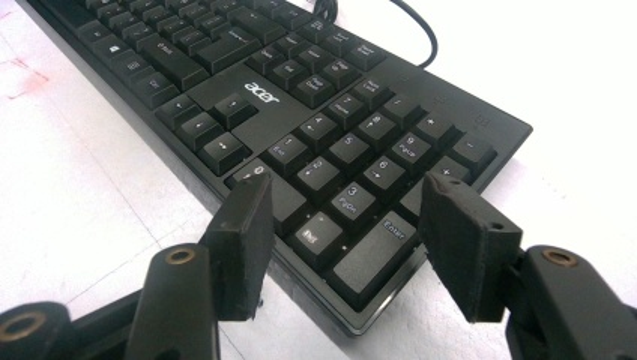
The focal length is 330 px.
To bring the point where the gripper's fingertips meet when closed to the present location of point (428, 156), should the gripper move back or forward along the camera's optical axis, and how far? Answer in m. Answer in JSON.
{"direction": "forward", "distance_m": 0.032}

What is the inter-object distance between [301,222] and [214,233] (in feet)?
0.204

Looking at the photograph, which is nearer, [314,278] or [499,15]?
[314,278]

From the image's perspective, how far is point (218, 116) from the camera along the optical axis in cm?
15.9

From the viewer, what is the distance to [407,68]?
0.596 ft

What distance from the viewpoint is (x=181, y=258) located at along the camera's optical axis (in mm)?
67

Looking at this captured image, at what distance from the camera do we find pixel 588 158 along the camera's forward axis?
17.1cm

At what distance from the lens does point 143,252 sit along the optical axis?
0.447 ft

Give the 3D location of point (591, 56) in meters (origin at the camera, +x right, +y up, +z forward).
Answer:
(0.194, 0.088, 0.231)

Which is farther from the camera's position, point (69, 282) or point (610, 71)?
point (610, 71)

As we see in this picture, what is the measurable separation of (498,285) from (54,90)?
252 mm

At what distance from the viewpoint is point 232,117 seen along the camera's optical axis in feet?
0.516

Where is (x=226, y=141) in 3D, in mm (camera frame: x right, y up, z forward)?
(-41, 17, 148)

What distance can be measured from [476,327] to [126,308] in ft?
0.369

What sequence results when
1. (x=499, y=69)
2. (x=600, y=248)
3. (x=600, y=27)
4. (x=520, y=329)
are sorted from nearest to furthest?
(x=520, y=329), (x=600, y=248), (x=499, y=69), (x=600, y=27)

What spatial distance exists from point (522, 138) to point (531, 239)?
0.152 feet

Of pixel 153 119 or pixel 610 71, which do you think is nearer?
pixel 153 119

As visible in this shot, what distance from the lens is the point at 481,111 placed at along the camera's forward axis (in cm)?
16.2

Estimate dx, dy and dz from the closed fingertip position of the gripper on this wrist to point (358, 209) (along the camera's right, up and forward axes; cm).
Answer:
(0.7, -0.5, 1.3)

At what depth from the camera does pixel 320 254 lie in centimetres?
11.6

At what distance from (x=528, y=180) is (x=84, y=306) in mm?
203

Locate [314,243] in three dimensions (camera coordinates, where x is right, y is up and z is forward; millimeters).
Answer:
(-1, -23, 118)

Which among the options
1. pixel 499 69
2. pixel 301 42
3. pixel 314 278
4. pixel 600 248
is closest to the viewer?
pixel 314 278

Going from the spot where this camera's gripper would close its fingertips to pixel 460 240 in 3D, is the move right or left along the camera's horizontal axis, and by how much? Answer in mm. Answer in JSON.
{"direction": "right", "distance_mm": 24}

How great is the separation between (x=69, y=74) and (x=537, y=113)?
0.292 m

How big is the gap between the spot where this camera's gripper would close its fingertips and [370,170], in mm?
28

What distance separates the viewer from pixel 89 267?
132 millimetres
